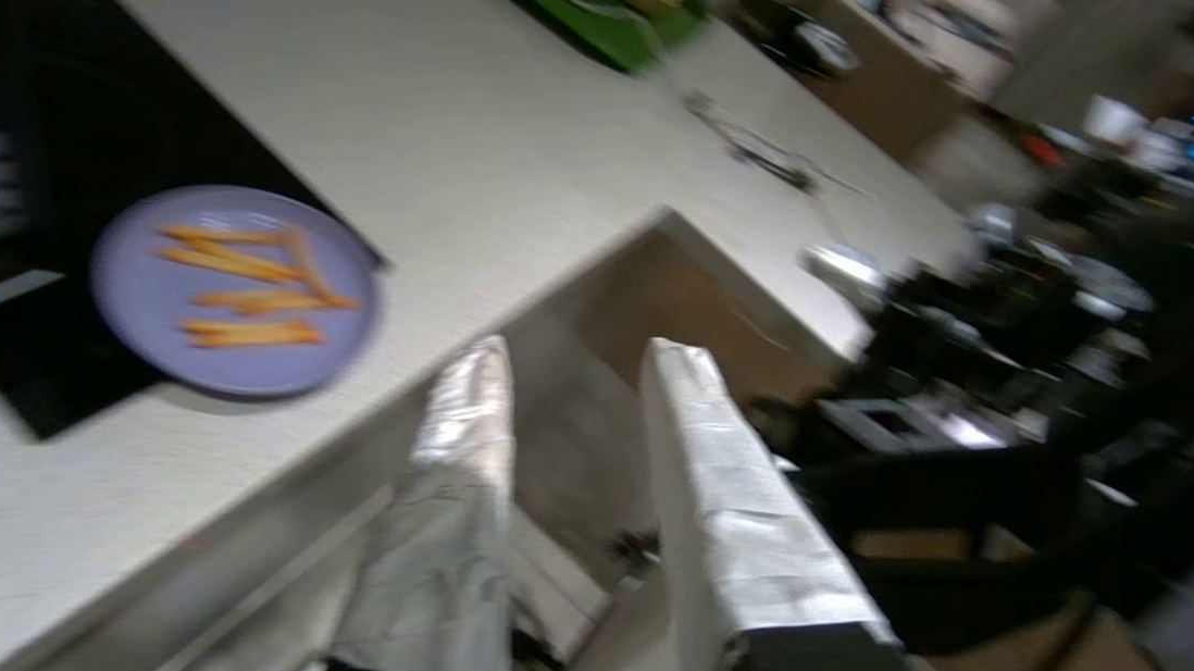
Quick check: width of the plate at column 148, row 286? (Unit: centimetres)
The plate at column 148, row 286: about 21.6 cm.
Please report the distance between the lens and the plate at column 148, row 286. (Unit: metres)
0.520 m from the camera.
